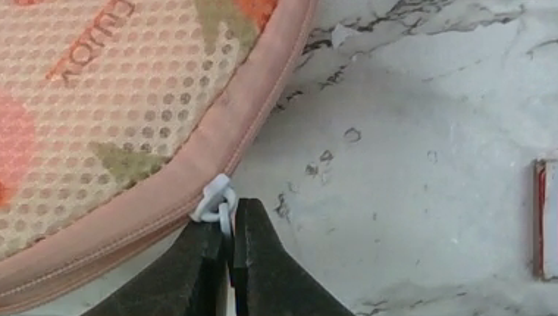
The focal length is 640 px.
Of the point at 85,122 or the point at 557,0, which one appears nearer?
the point at 85,122

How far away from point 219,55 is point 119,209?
0.038 metres

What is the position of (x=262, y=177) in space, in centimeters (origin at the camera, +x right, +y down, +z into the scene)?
(-0.6, 0.7, 23.4)

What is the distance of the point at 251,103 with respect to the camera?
135 millimetres

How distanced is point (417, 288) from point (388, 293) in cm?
1.0

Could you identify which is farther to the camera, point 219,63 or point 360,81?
point 360,81

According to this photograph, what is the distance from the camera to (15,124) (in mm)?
126

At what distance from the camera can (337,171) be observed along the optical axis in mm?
228

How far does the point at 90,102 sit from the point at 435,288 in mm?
140

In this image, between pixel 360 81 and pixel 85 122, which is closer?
pixel 85 122

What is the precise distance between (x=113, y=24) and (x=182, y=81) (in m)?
0.020

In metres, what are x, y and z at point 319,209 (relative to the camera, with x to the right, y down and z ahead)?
(0.014, 0.018, 0.229)

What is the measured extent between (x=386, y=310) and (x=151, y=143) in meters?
0.125

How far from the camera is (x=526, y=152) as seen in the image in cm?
21.6

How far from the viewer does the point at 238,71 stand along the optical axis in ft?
0.436

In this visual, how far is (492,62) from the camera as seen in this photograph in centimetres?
22.0

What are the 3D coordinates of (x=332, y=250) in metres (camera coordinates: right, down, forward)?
(0.019, 0.032, 0.226)

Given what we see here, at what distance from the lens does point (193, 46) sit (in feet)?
0.431

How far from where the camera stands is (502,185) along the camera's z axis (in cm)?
21.6

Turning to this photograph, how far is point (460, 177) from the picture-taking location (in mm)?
219
